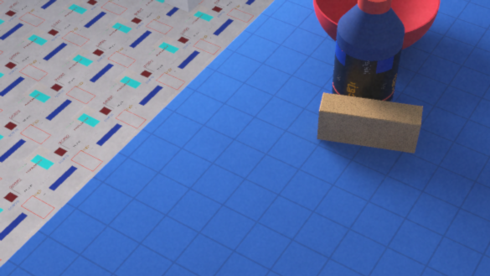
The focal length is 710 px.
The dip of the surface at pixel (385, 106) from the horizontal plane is 0°.
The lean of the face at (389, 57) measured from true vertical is 0°.
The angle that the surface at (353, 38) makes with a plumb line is 36°.
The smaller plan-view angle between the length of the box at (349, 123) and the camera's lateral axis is 13°.
